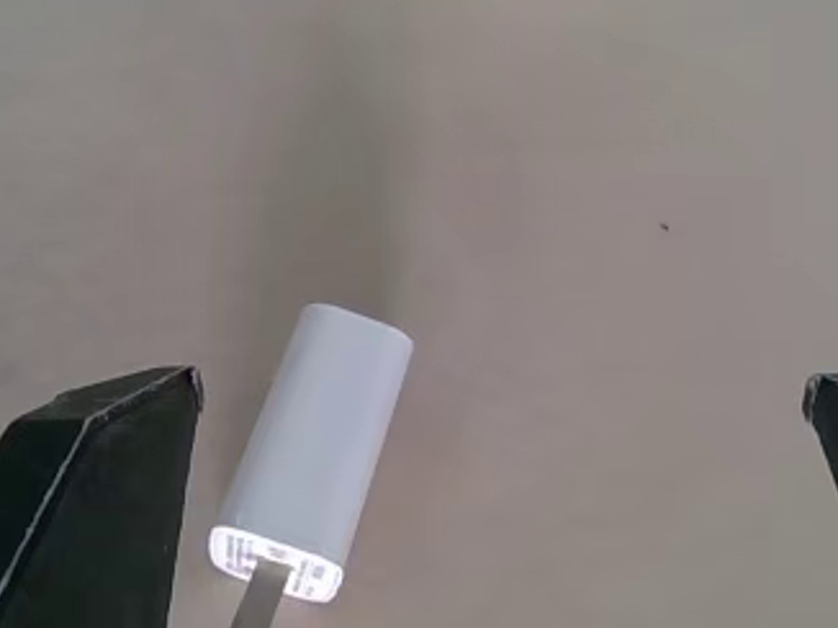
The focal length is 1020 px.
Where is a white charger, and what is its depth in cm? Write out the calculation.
Pixel: (296, 498)
Edges: (241, 465), (363, 506)
Size in the image = sqrt((363 - 241)^2 + (506 - 465)^2) = 129 px
Real size: about 2.4 cm
Distance from the camera = focal length * real size / size in the image = 1020 * 2.4 / 129 = 19.0 cm
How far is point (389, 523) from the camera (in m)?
0.210
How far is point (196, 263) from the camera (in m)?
0.230
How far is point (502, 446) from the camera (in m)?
0.224
